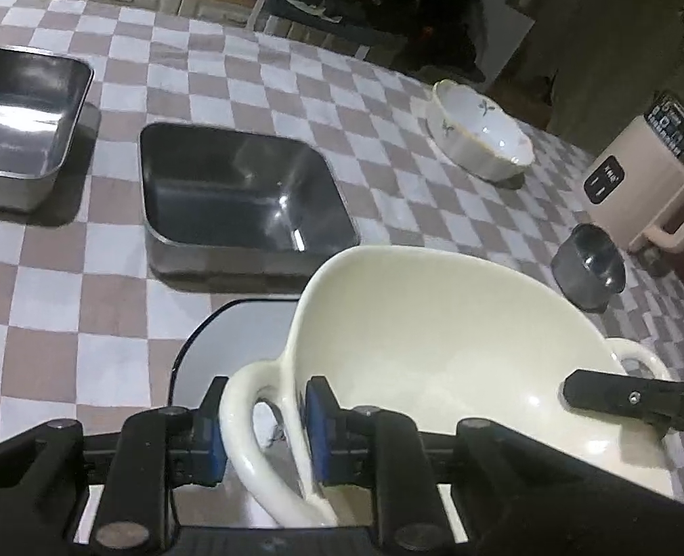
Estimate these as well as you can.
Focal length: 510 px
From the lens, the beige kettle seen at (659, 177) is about 57.3 centimetres away.
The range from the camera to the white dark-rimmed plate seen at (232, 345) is 23.8 centimetres.
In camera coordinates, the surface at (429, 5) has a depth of 181.4 centimetres.
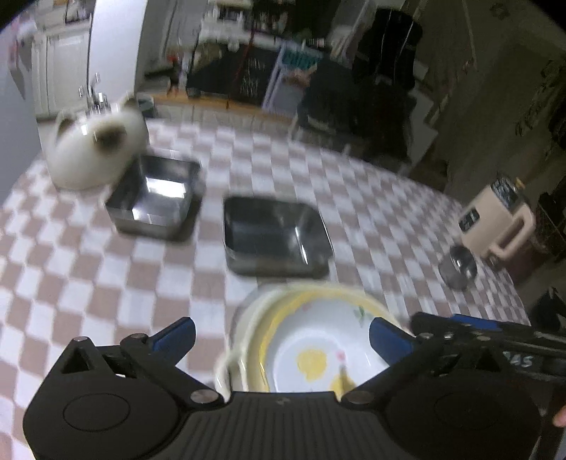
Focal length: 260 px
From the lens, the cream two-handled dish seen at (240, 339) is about 21.1 centimetres away.
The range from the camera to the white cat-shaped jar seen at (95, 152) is 27.2 centimetres.
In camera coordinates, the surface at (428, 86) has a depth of 161.4 centimetres.
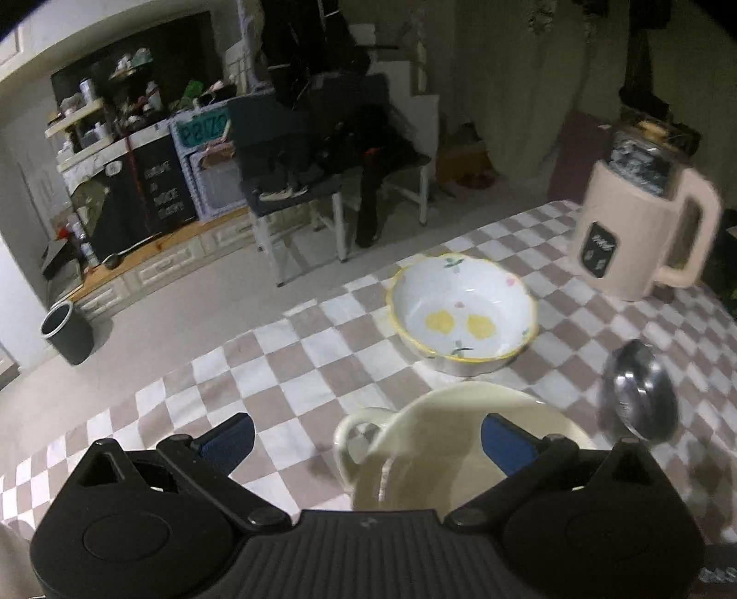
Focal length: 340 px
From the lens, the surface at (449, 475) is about 24.1 centimetres away.
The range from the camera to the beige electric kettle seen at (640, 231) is 29.7 centimetres.
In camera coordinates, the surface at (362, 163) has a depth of 146.3 centimetres.
